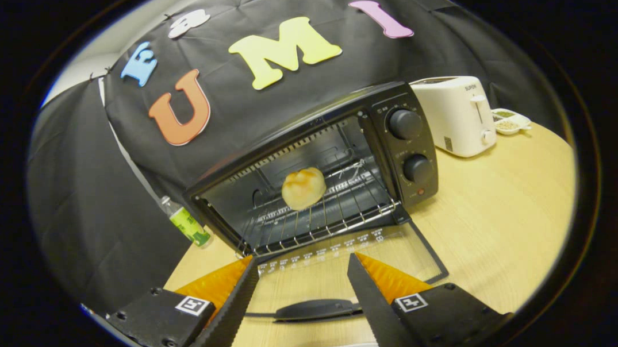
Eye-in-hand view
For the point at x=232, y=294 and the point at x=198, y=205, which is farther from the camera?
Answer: point at x=198, y=205
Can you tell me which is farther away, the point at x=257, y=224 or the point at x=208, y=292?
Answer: point at x=257, y=224
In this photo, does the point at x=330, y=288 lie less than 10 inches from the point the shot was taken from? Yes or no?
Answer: yes
